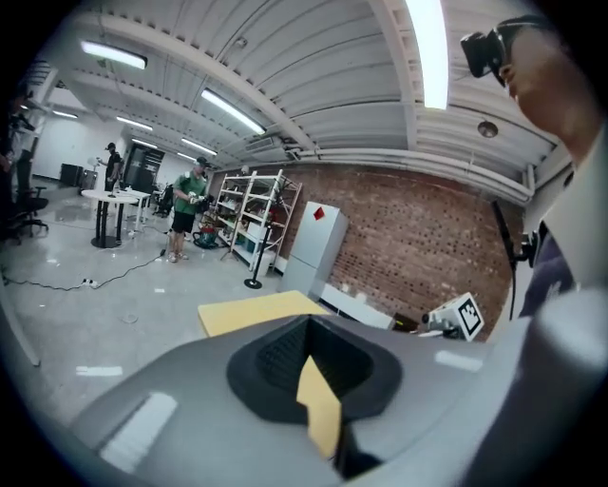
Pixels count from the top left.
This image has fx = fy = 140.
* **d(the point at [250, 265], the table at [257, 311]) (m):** 2.22
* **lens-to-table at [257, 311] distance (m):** 0.58
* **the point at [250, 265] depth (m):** 2.62
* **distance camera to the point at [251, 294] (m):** 1.91
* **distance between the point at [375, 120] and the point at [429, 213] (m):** 1.49
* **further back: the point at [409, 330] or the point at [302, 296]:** point at [409, 330]
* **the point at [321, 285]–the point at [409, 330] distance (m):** 1.34
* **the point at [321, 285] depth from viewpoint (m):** 2.18
